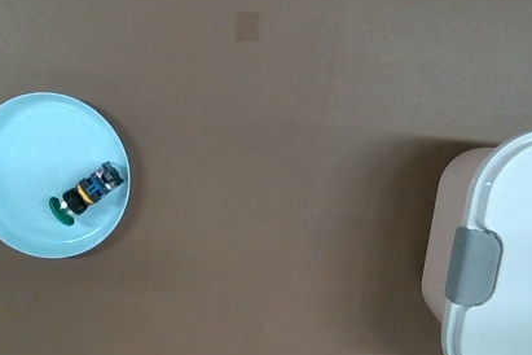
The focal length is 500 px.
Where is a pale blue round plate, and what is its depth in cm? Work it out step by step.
Position in the image: (44, 140)
Edges: (48, 93), (48, 257)
Size in the image = 257 - 93 = 164 px
Actual size ≈ 18.3 cm
Depth = focal length × actual size / size in the image = 500 × 18.3 / 164 = 55.8 cm
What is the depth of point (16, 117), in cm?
55.9
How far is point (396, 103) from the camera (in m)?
0.54
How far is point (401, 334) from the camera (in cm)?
58.5
